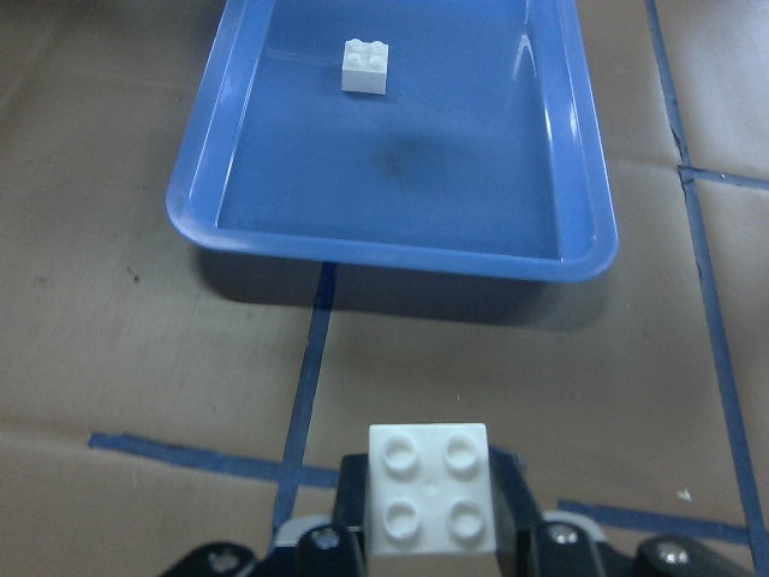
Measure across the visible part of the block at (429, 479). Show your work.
True span ≈ 3.2 cm
Opposite edges: (428, 424), (431, 552)
Span in pixels = sqrt((431 - 428)^2 + (552 - 424)^2) = 128 px
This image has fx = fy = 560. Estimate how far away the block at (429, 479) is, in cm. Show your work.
Distance = focal length * true span / span in pixels = 560 * 3.2 / 128 = 14.0 cm
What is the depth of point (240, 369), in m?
0.304
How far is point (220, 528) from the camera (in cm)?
26.4
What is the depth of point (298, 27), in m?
0.450
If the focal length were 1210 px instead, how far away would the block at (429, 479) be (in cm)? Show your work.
Distance = focal length * true span / span in pixels = 1210 * 3.2 / 128 = 30.2 cm
